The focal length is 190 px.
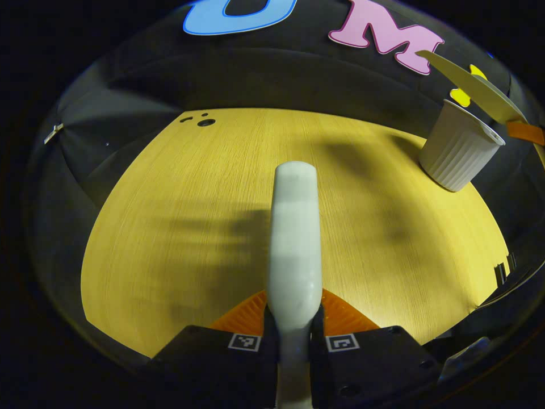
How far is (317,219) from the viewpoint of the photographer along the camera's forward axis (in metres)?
0.12

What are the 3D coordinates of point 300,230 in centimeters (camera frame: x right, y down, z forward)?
(1.8, 1.9, 11.5)

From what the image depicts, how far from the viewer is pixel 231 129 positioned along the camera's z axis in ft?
1.44

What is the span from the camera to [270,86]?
457 mm

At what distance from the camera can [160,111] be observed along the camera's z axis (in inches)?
18.63

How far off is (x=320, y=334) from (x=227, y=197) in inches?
9.97

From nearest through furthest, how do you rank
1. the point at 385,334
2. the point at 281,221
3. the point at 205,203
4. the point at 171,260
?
the point at 385,334 < the point at 281,221 < the point at 171,260 < the point at 205,203

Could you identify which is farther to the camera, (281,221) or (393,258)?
(393,258)

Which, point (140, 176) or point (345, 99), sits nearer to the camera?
point (140, 176)

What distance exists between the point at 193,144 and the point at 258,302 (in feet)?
1.35

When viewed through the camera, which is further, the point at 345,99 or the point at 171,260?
the point at 345,99

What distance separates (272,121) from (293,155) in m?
0.20

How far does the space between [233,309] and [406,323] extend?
0.24m

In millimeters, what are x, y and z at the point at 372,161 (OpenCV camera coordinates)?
(236, -121, 376)

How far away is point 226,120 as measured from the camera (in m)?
0.48

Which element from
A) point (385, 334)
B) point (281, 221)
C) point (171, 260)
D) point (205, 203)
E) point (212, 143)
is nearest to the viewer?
point (385, 334)

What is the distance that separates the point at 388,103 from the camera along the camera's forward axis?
442 millimetres

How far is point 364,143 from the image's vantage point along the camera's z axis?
43.1 centimetres

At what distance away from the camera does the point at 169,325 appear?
0.492 feet

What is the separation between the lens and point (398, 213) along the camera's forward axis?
0.28 m

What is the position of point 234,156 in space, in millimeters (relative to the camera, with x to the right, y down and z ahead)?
(-80, -112, 358)

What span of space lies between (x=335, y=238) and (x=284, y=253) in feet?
0.52

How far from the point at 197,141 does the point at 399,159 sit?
539 mm
